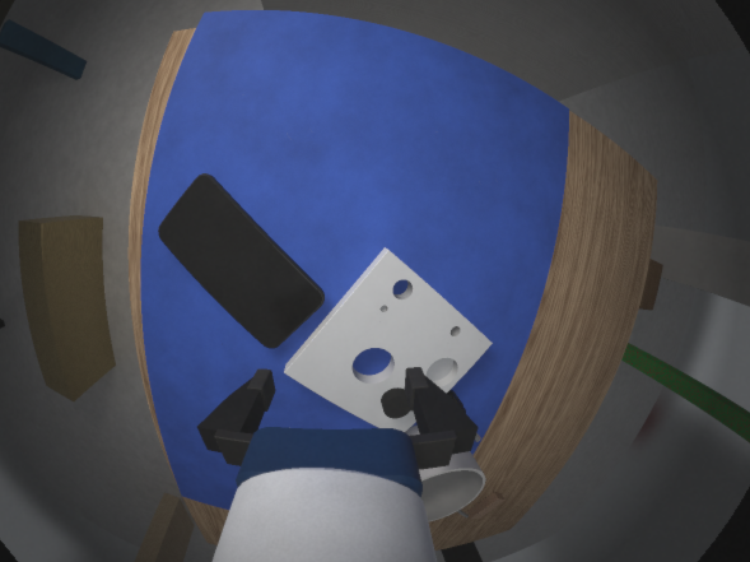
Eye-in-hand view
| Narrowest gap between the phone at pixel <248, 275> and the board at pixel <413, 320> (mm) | 10 |
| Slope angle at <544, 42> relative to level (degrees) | 90 |
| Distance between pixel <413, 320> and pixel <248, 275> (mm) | 134 |
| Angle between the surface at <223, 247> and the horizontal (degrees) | 0 |
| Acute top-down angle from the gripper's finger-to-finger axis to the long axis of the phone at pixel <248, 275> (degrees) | 48 |
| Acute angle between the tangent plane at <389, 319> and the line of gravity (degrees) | 89 |
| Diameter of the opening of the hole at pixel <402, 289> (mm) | 16 |
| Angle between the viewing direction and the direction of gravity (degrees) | 17 |
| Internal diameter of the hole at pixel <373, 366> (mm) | 36 |
